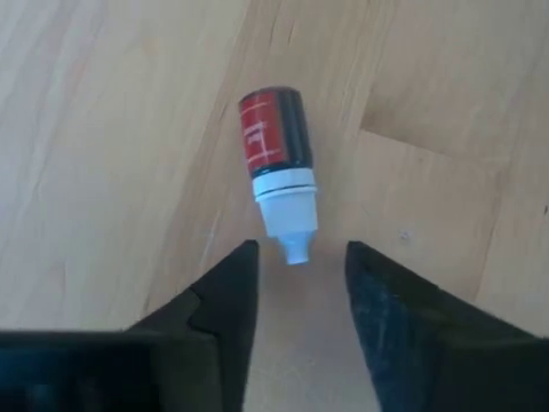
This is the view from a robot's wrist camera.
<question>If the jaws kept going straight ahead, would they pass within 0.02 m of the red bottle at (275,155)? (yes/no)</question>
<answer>no</answer>
